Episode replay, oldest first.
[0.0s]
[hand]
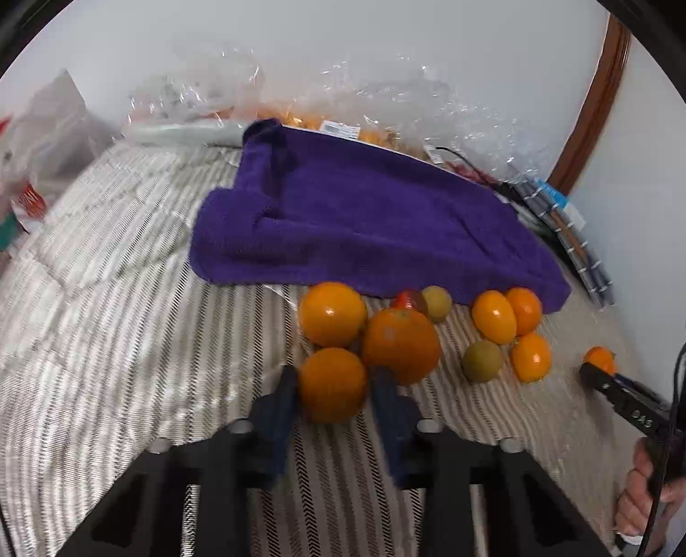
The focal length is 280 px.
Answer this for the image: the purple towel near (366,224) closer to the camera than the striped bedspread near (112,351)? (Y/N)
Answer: N
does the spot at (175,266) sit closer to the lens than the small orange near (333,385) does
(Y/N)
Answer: N
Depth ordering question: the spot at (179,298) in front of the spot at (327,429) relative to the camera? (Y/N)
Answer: N
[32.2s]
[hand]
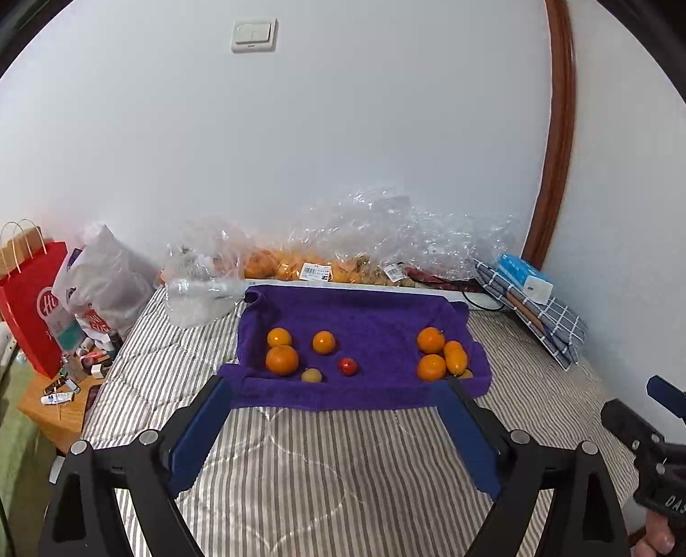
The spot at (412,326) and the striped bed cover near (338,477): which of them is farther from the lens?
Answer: The spot at (412,326)
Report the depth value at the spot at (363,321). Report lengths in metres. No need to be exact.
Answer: 0.45 m
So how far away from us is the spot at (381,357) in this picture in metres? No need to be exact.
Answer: 0.38 m
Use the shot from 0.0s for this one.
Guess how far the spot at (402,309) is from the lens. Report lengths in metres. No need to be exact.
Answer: 0.14 m
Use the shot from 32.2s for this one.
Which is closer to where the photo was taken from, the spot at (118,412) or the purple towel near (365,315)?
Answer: The spot at (118,412)
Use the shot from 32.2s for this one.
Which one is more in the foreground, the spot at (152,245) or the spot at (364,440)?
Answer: The spot at (364,440)
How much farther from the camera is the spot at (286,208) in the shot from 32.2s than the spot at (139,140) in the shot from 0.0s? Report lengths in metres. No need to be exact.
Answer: 0.33 m
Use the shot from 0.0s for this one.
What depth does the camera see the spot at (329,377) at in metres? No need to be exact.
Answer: 0.11 m
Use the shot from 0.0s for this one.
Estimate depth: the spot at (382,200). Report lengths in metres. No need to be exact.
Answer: 0.28 m
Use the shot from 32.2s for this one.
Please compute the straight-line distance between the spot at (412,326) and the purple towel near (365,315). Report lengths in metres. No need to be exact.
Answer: 0.08 m
